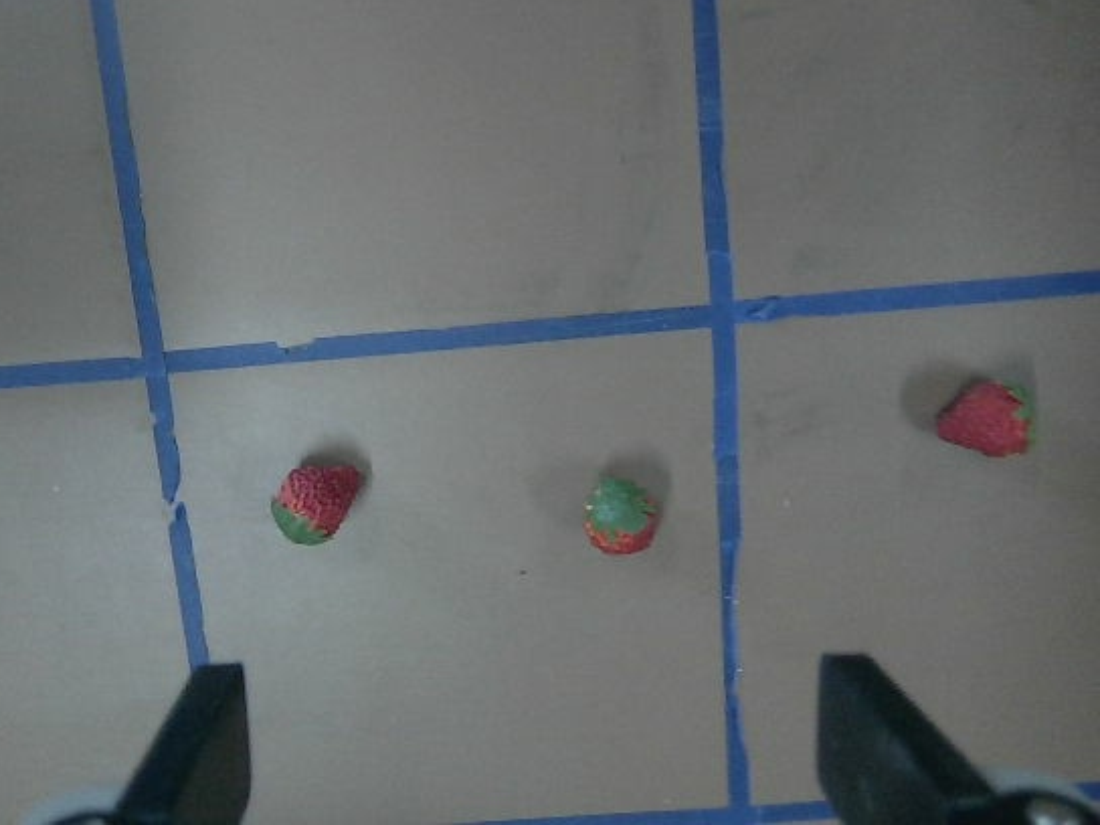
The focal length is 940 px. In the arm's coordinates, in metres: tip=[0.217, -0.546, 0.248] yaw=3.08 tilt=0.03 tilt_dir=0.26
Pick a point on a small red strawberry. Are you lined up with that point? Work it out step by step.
Small red strawberry: at (989, 419)
Going straight down, the gripper lands at: (505, 411)
Offset right in the image ≈ 0.193 m
Offset up in the image ≈ -0.003 m
Image right, in the arm's axes = (cos(yaw), sin(yaw)) = (cos(3.08), sin(3.08)) = (-0.998, 0.062)
Image up, in the arm's axes = (-sin(yaw), cos(yaw)) = (-0.062, -0.998)
Move = offset right * image right + offset up * image up = 0.193 * (-0.998, 0.062) + (-0.003) * (-0.062, -0.998) = (-0.192, 0.015) m
Goal = tip + move = (0.217, -0.546) + (-0.192, 0.015) = (0.025, -0.531) m
Length of the move = sqrt((-0.192)^2 + 0.015^2) = 0.193 m
Lined up (within 0.02 m)? 0.193 >= 0.02, so no
